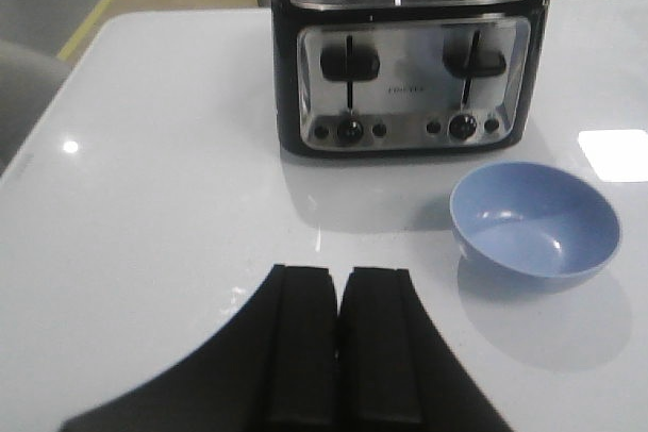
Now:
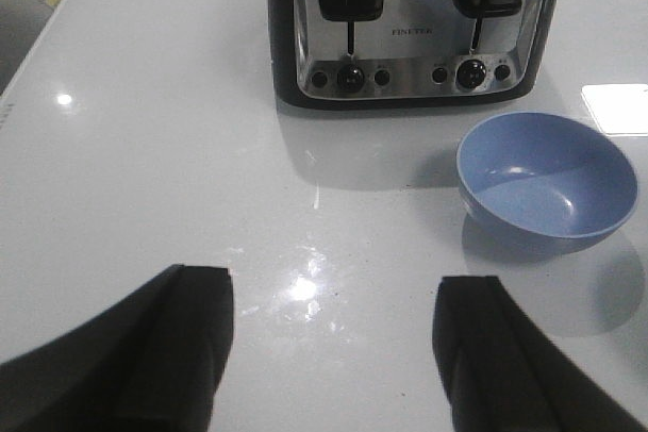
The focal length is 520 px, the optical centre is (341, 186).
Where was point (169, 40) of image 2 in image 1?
[181, 96]
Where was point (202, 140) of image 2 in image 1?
[211, 188]
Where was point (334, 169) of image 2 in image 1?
[335, 215]
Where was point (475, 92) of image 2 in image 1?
[466, 143]
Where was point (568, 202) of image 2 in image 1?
[556, 245]
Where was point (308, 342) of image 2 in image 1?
hidden
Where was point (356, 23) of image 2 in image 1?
[355, 83]
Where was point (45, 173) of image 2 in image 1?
[62, 219]
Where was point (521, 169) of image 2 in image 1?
[511, 214]
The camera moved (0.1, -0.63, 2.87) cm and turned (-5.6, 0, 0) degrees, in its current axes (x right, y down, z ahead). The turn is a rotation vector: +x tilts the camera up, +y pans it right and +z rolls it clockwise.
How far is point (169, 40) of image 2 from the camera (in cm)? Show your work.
Match in image 1: (181, 96)
Lens distortion: small
With the camera's turn undone = (181, 96) rotated by (5.6, 0, 0) degrees = (177, 43)
Disparity in x = 177 − 169 = 8 px, too small to triangulate
Estimated depth ≈ 62.9 cm
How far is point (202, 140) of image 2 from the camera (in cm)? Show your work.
Match in image 1: (211, 188)
Lens distortion: small
With the camera's turn undone = (211, 188) rotated by (5.6, 0, 0) degrees = (210, 137)
Disparity in x = 210 − 202 = 8 px, too small to triangulate
Estimated depth ≈ 50.9 cm
